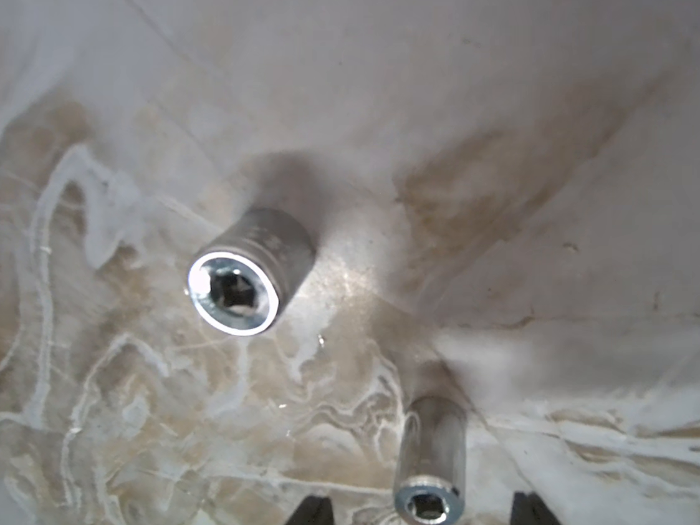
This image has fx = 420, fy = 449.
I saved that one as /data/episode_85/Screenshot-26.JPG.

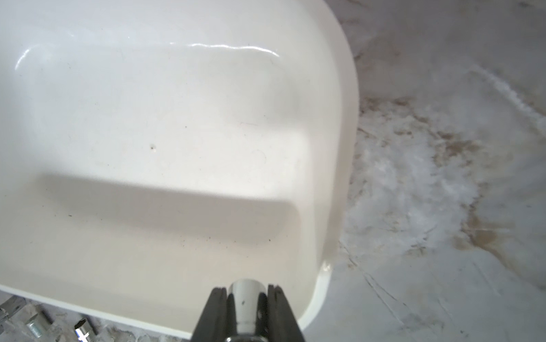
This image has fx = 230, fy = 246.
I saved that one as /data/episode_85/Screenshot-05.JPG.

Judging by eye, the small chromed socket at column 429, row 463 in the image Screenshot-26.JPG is 4in from the camera.
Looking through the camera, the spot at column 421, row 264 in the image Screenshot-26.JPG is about 4in away.
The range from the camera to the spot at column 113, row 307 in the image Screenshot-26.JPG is 5in.
